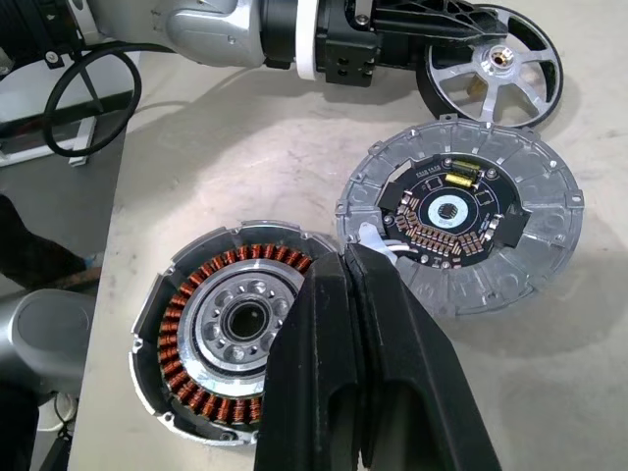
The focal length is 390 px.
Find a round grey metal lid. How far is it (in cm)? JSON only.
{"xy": [513, 272], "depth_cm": 13.9}
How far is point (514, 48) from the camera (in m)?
0.233
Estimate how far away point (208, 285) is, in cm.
17.1
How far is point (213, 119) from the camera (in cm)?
28.5
